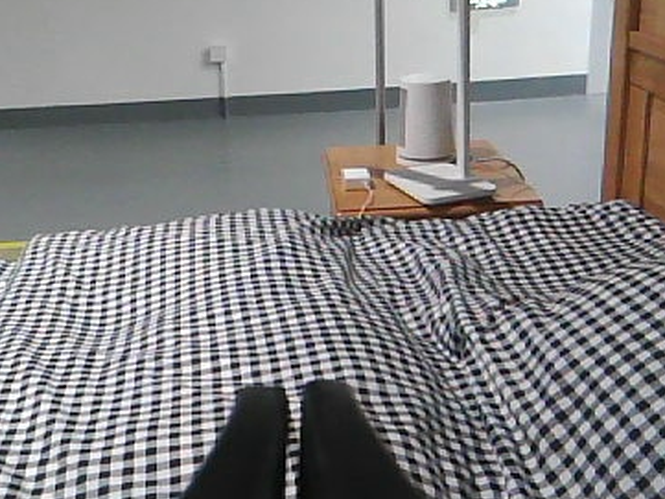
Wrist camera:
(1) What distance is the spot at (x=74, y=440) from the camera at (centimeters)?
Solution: roughly 85.9 cm
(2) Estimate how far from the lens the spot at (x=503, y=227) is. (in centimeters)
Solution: roughly 149.0 cm
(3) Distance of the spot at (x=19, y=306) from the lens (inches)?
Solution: roughly 48.0 in
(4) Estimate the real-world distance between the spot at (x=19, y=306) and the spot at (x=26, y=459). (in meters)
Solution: roughly 0.425 m
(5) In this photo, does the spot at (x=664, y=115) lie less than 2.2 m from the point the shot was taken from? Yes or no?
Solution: yes
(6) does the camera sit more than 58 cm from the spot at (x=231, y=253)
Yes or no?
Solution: yes
